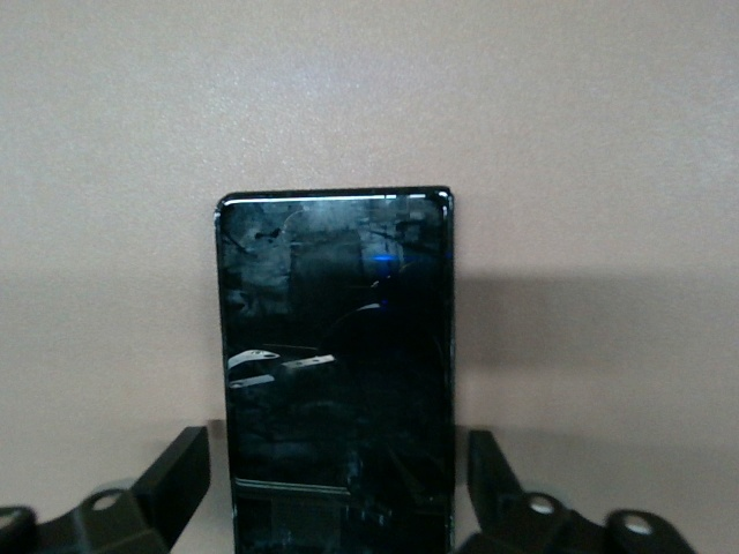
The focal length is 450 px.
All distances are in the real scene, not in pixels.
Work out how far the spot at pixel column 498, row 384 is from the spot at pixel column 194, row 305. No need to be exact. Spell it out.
Ten centimetres.
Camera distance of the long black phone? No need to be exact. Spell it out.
Thirteen centimetres.
